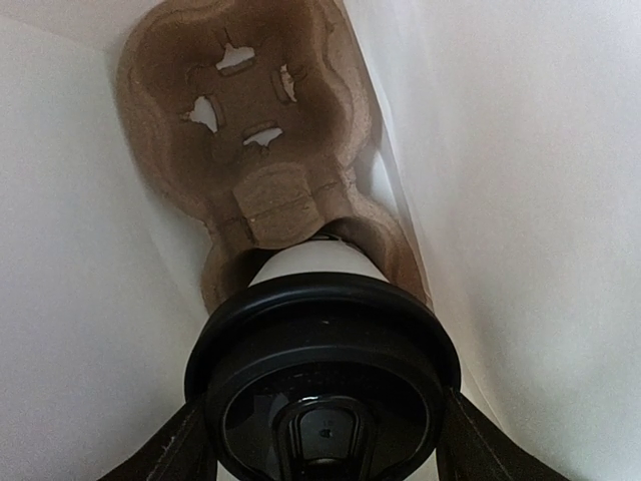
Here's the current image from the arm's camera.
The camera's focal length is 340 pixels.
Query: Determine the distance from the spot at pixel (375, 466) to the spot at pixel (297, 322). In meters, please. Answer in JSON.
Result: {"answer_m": 0.049}
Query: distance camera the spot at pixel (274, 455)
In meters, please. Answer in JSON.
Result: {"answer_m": 0.077}
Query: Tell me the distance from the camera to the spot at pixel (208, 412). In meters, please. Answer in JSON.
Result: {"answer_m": 0.074}
